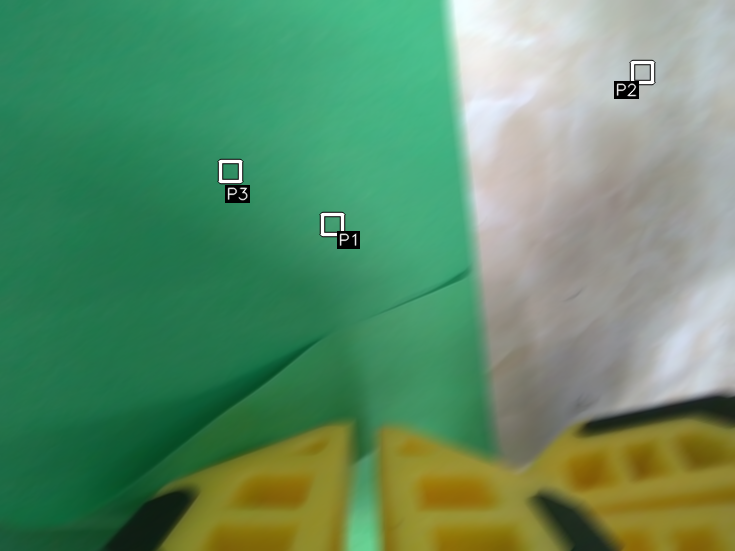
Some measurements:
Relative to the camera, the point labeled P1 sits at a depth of 3.2 inches.
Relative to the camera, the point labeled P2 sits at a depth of 5.1 inches.
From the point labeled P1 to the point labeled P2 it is 4.4 inches.
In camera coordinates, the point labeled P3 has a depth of 2.7 inches.
